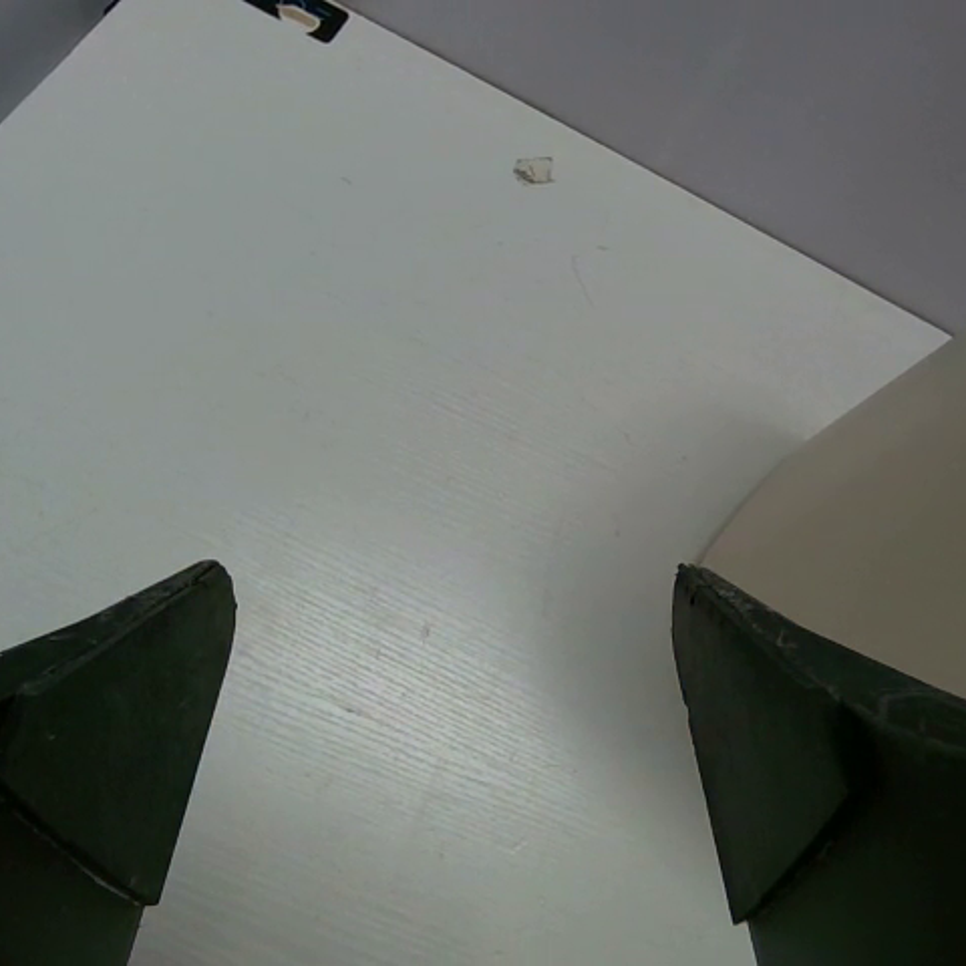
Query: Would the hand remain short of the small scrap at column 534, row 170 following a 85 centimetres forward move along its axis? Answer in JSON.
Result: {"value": false}
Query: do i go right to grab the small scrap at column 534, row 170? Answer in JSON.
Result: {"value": true}
